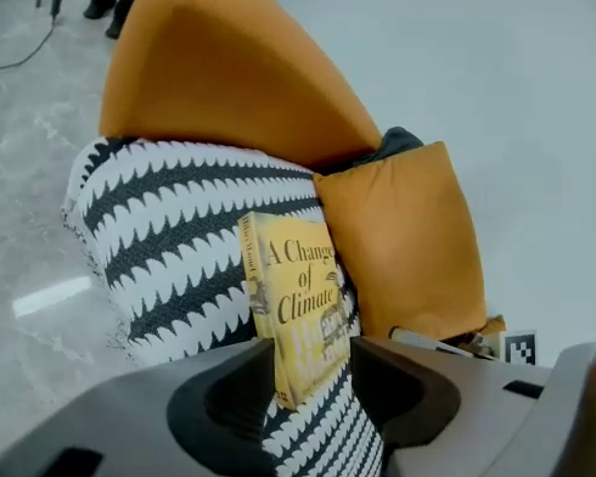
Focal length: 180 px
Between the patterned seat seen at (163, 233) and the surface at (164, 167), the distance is 7.7cm.
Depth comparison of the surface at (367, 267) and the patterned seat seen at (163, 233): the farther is the surface at (367, 267).
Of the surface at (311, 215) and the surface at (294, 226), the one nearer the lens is the surface at (294, 226).
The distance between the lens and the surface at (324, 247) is 29.2cm.
